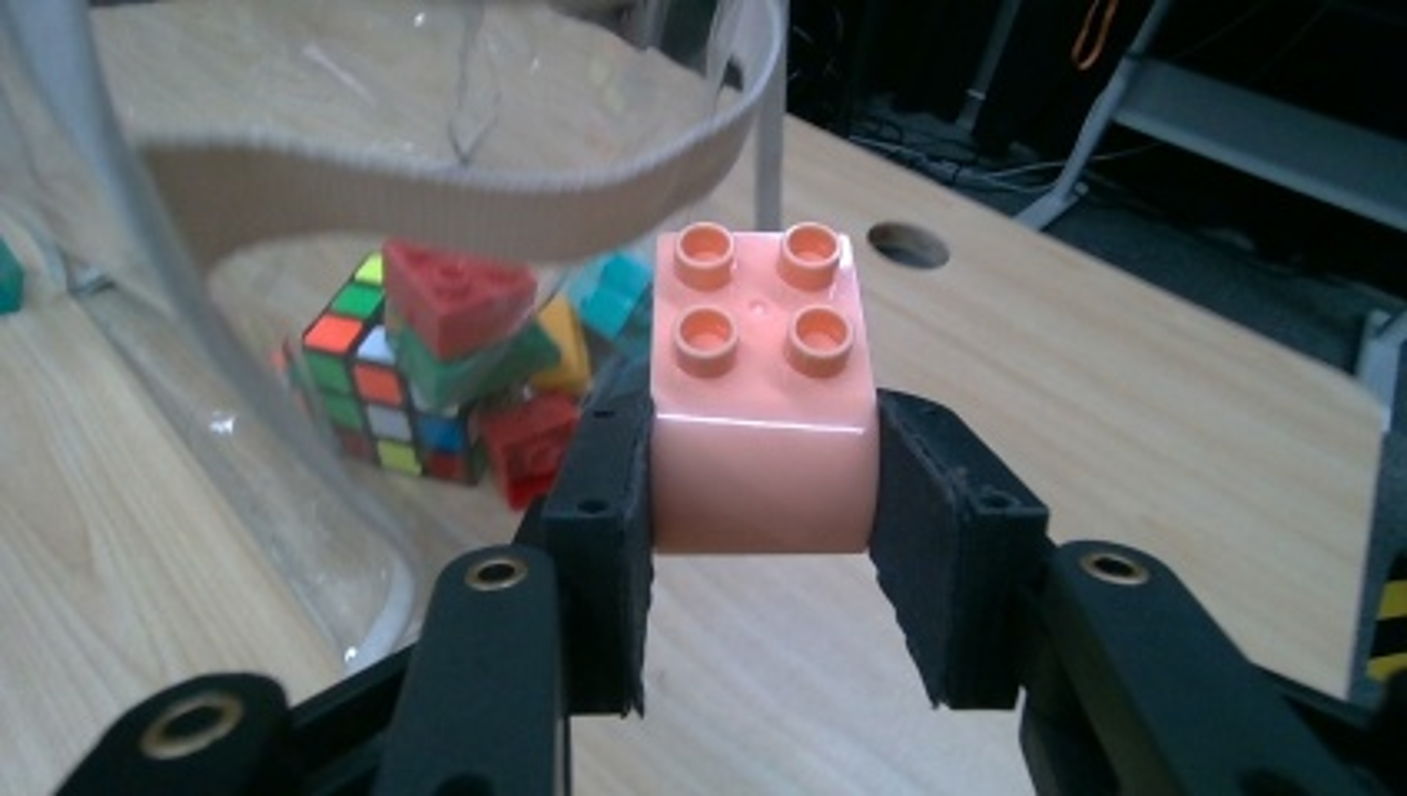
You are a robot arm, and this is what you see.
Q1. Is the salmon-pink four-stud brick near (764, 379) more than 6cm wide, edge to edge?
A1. no

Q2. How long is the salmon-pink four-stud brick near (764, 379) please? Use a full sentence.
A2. At full length, the salmon-pink four-stud brick near (764, 379) measures close to 4.3cm.

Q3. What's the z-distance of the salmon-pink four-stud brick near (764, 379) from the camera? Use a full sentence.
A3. From the viewpoint of this photo, the salmon-pink four-stud brick near (764, 379) is 8.8cm away.

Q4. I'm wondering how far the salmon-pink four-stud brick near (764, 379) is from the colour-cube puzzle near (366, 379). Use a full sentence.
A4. The direct distance between the colour-cube puzzle near (366, 379) and the salmon-pink four-stud brick near (764, 379) works out to 18.6cm.

